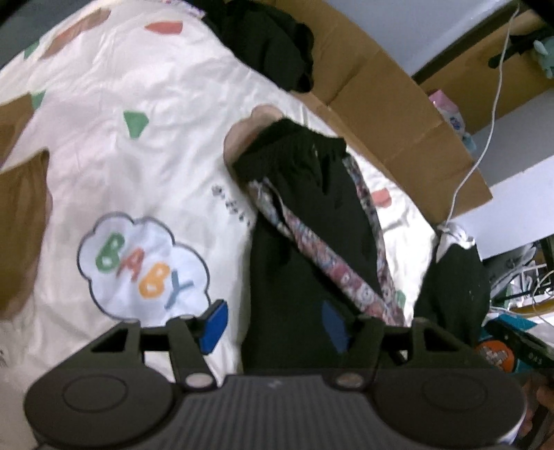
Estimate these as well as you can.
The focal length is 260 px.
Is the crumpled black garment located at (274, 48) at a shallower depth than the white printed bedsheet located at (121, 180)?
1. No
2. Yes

1

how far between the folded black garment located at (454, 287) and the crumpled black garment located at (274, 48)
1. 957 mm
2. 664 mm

2

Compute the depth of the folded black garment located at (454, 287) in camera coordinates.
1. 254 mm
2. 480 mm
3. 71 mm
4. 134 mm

2

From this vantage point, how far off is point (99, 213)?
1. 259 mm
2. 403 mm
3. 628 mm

1

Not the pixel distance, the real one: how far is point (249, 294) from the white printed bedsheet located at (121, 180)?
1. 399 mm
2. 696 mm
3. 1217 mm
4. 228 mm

4

